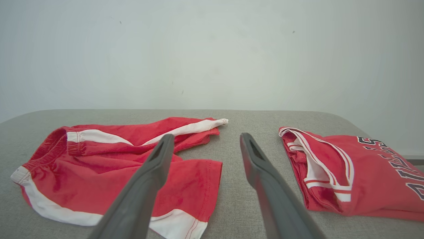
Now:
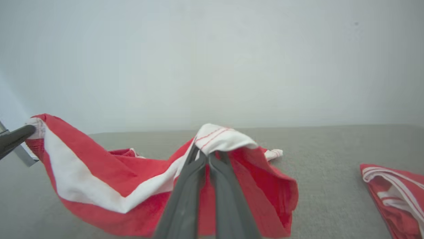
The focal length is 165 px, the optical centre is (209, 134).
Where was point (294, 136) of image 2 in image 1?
[239, 114]
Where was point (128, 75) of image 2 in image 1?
[89, 51]
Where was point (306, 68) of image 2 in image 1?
[255, 64]
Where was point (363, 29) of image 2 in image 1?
[298, 37]
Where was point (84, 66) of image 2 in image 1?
[39, 36]
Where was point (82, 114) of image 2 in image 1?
[31, 89]
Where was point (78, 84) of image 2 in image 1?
[28, 54]
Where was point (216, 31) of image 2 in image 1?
[181, 20]
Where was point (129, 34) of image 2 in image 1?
[94, 9]
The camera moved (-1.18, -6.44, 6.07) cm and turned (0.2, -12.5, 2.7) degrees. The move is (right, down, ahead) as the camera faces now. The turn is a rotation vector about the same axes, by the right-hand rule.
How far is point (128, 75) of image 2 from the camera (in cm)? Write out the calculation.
Same point in image 1: (89, 51)
Lens distortion: small
Without the rotation = (89, 51) rotated by (-0.2, 12.5, -2.7) degrees = (134, 66)
Disparity in y = 66 - 75 = -9 px, too small to triangulate
Depth by eye: about 61.6 cm
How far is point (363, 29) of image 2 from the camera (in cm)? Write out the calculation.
Same point in image 1: (298, 37)
Lens distortion: too large to triangulate
Depth by eye: about 38.7 cm
